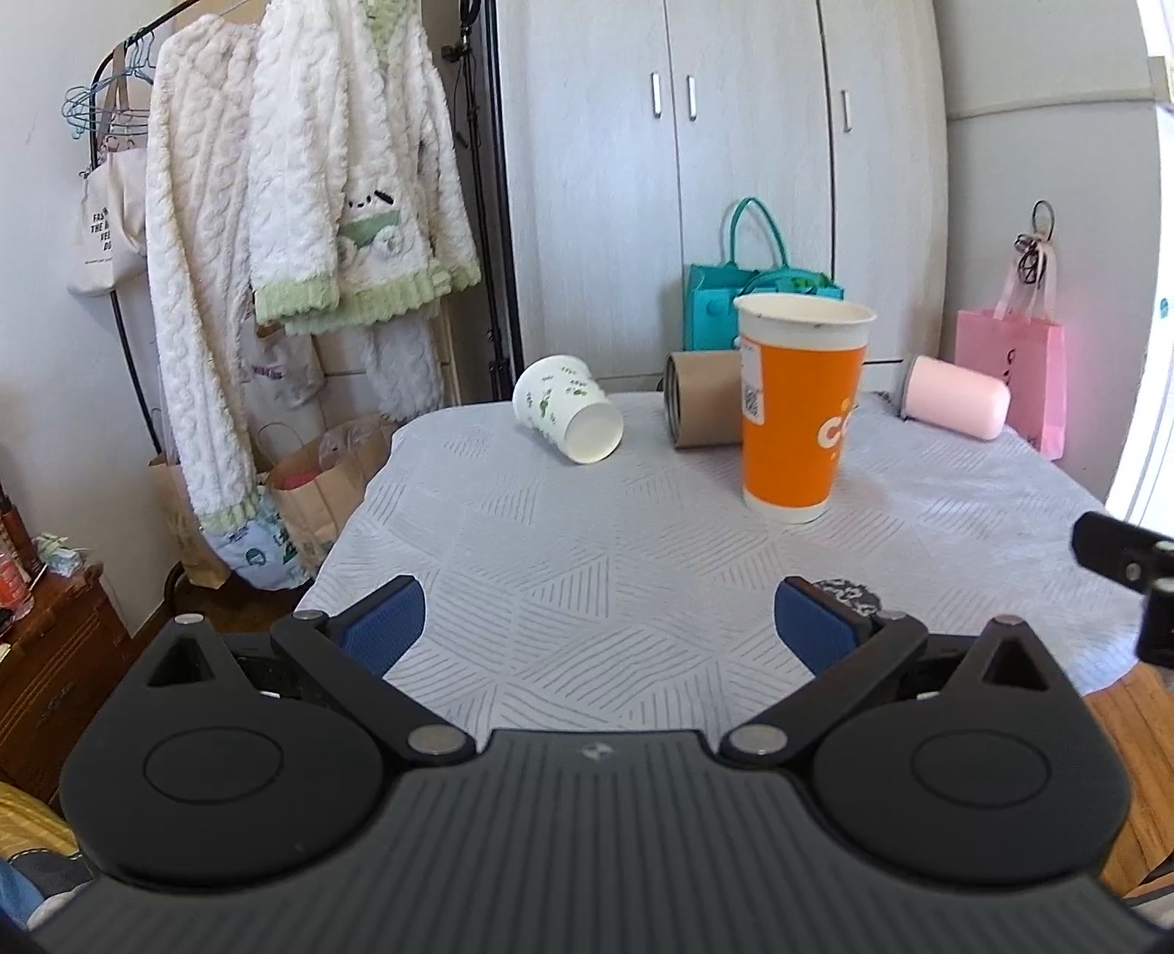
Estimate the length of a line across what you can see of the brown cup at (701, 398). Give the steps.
Real span ≈ 7.6 cm
Opposite edges: (699, 350), (704, 448)
Span in pixels = √((704 − 699)² + (448 − 350)²) = 98 px
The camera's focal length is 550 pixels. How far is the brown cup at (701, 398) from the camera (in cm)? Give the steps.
Distance = focal length × real span / span in pixels = 550 × 7.6 / 98 = 42.7 cm
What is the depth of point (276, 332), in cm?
107.1
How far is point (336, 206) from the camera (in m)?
0.615
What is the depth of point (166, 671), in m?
0.066
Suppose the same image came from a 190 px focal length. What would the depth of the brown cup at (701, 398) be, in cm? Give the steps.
Distance = focal length × real span / span in pixels = 190 × 7.6 / 98 = 14.7 cm
